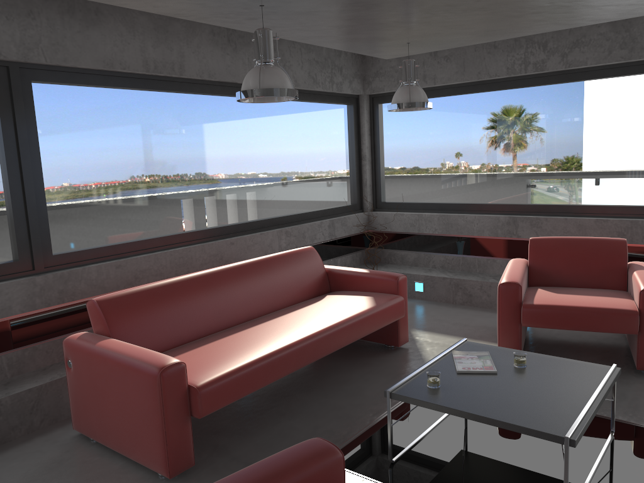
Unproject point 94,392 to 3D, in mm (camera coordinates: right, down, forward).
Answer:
(-1356, 902, 3328)

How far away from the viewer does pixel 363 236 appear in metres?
7.22

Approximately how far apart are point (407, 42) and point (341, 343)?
8.56 ft

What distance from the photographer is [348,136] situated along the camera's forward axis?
7.09m

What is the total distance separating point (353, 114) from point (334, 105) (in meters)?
0.33

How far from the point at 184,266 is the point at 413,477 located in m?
2.84

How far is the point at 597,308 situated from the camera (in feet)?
13.5

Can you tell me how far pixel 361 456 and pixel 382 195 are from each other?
14.8ft

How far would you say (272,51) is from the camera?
3.42 m

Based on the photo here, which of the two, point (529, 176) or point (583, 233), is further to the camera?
point (529, 176)

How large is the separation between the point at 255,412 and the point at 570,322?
2.42 metres

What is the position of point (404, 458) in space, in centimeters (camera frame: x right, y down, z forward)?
(47, 123, 317)

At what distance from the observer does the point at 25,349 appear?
3.94m

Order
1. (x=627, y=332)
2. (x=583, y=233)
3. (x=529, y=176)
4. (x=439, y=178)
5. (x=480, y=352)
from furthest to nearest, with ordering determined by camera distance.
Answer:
(x=439, y=178), (x=529, y=176), (x=583, y=233), (x=627, y=332), (x=480, y=352)

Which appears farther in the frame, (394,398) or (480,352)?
(480,352)

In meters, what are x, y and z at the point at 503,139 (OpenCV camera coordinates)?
(2.03, -1.14, 6.24)

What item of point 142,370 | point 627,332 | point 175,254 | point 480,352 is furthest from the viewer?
point 175,254

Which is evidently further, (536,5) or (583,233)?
(583,233)

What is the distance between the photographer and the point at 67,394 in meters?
3.87

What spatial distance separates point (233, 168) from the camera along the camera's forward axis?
5577mm

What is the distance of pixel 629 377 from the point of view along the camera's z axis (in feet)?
13.5

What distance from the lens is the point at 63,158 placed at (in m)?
4.23

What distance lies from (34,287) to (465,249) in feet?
14.8
